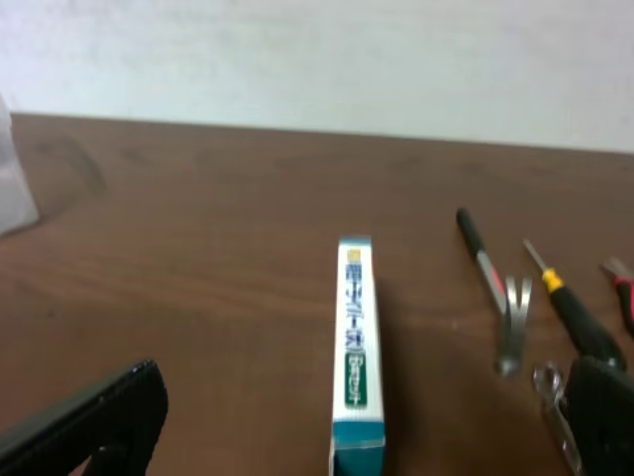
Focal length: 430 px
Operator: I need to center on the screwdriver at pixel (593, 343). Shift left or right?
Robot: Right
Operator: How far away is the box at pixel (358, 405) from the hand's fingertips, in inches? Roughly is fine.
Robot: 3in
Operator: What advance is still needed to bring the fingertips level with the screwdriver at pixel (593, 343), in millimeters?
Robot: 154mm
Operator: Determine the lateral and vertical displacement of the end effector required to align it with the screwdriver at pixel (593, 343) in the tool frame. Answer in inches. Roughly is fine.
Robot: Right 6in; down 4in
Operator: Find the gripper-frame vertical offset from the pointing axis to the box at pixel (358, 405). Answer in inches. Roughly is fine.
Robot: Down 2in
